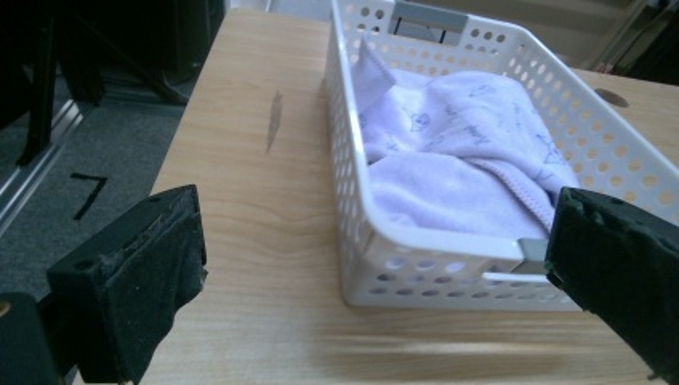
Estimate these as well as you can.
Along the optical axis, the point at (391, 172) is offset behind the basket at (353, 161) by 4 cm.
